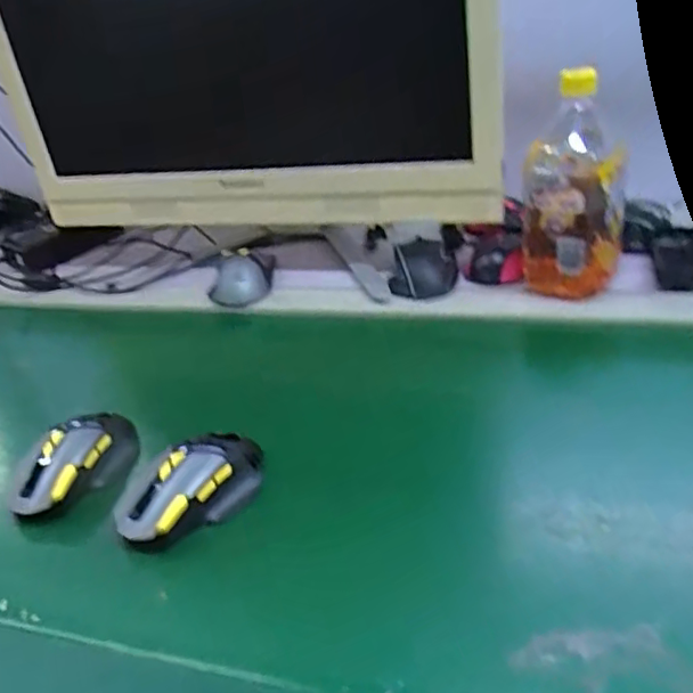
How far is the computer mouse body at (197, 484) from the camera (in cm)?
49.1
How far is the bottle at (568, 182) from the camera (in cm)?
63.9
